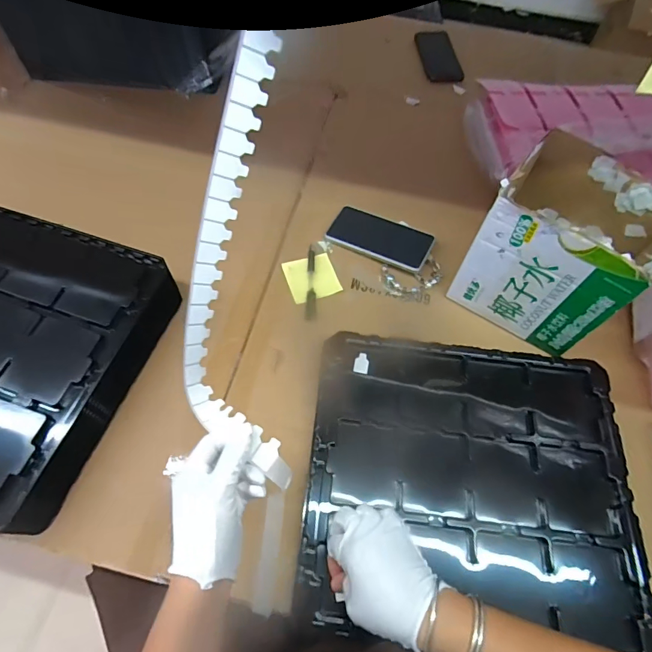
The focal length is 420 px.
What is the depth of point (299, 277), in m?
0.657
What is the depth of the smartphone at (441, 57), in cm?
94.4
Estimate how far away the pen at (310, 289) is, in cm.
65.8
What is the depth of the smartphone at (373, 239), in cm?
68.3
